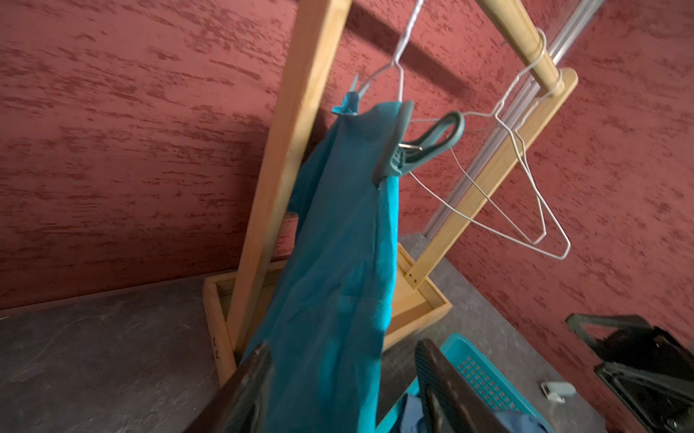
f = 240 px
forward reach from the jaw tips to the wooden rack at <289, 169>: 14.9cm
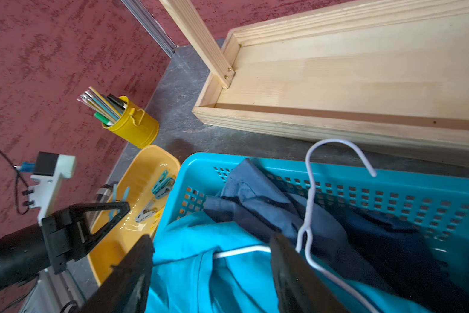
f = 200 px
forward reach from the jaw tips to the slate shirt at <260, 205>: 11.1cm
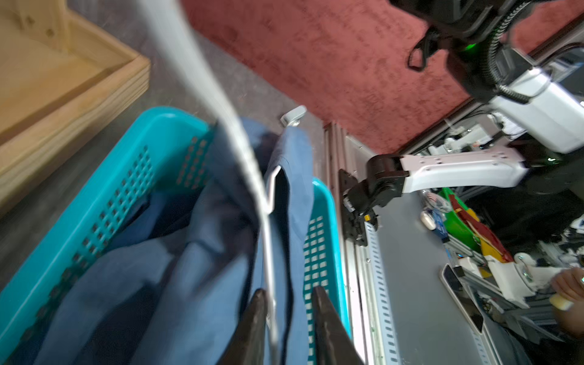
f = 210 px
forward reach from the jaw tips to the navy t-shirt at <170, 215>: 12.0cm
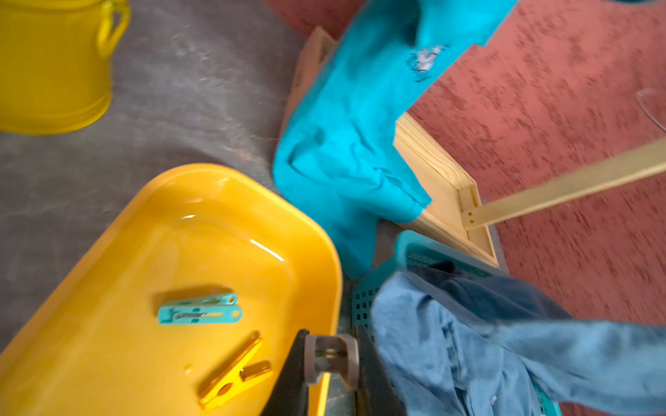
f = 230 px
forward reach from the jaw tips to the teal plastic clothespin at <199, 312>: 6.1cm
